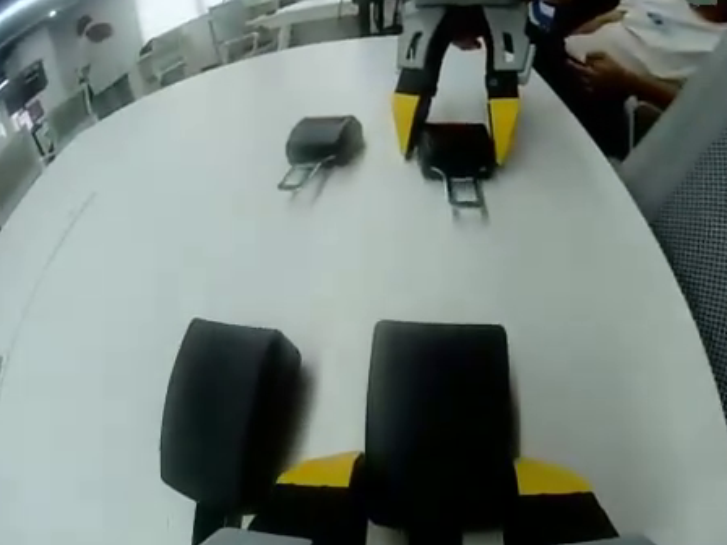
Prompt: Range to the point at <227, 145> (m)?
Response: The depth is 0.311 m.

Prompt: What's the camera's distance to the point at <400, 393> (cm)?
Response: It's 10.3 cm away.

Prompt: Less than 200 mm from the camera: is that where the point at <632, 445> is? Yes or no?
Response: Yes.

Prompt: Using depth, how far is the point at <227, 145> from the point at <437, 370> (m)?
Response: Around 0.307 m.

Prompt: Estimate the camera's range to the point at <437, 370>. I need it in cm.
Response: 10.5 cm or so.

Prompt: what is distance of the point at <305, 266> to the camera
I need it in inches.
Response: The depth is 7.5 in.

